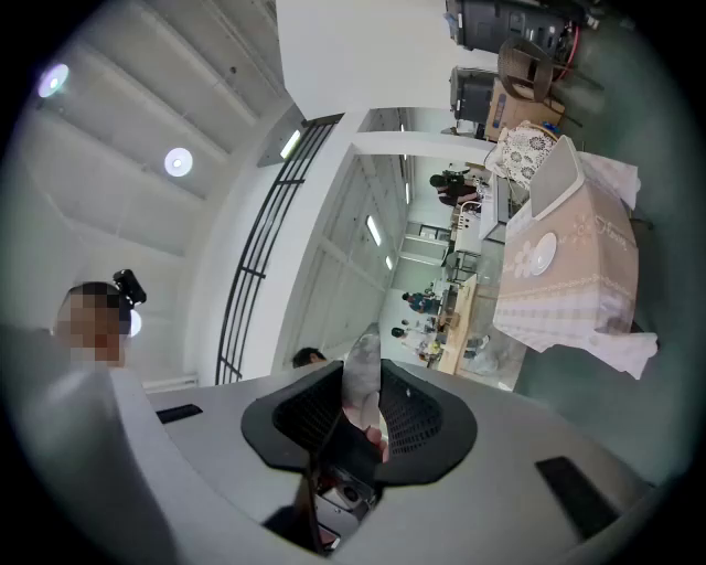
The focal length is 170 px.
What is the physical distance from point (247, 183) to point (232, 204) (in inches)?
21.26

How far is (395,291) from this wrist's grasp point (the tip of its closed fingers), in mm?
5046

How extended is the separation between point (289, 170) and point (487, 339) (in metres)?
4.235

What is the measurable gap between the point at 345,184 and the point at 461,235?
10.484ft

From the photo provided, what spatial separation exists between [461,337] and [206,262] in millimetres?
4196

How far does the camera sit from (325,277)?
2.617 m

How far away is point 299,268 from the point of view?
168.0 centimetres

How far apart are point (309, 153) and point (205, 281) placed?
2.905 m

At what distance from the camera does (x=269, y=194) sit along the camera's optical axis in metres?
2.343

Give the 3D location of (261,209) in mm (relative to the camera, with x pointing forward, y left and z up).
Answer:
(2302, 1541, 1126)

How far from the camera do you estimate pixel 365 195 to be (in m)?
3.267

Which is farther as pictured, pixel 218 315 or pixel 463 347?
pixel 218 315

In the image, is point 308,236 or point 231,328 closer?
point 308,236

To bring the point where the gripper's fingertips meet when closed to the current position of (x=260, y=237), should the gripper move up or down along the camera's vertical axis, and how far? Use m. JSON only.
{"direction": "up", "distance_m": 0.669}

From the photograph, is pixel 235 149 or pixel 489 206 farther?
pixel 235 149

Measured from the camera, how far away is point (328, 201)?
184.7 centimetres

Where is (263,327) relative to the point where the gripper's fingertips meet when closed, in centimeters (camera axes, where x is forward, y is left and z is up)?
(154.5, 105.5, -47.0)

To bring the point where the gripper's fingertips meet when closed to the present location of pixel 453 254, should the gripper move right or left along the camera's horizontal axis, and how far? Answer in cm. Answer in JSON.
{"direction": "right", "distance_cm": 251.3}

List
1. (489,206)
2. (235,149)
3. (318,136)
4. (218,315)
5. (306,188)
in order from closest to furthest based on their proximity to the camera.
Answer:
(489,206)
(306,188)
(218,315)
(318,136)
(235,149)

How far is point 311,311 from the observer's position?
245.5 centimetres

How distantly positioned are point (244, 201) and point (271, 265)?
1970mm

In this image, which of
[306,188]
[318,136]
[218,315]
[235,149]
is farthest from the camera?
[235,149]

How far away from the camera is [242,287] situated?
206.1 cm

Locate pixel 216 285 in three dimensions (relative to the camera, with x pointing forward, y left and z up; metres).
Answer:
(2.290, 2.391, -0.089)

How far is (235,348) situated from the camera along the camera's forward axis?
1928 mm

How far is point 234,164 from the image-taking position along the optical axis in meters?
2.882

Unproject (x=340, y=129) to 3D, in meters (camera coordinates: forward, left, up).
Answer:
(2.043, 0.291, 2.327)
